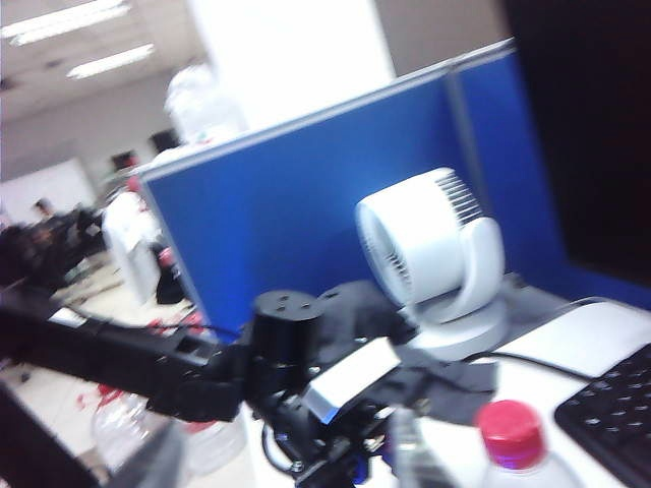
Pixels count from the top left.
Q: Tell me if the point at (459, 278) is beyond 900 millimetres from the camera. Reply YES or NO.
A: NO
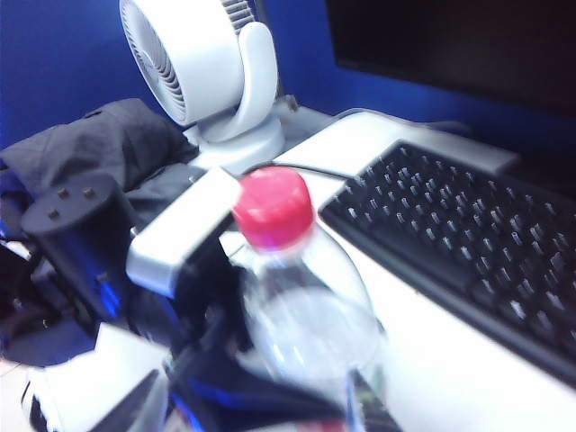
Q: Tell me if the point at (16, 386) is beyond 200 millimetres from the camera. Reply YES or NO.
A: YES
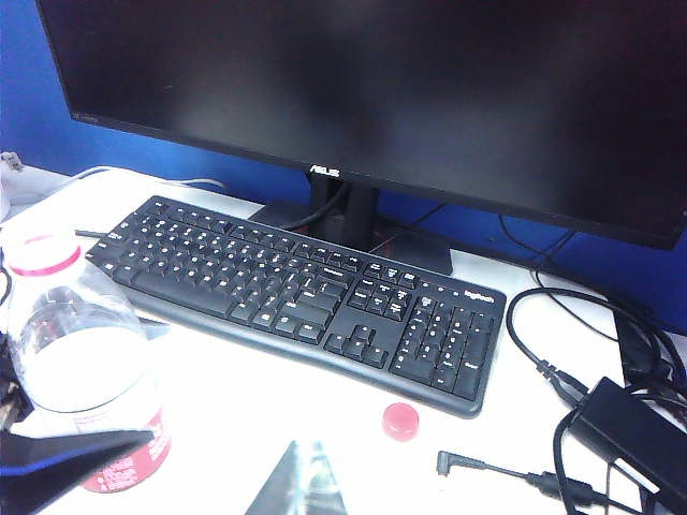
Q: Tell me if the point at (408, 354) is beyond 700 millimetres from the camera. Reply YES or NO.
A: NO
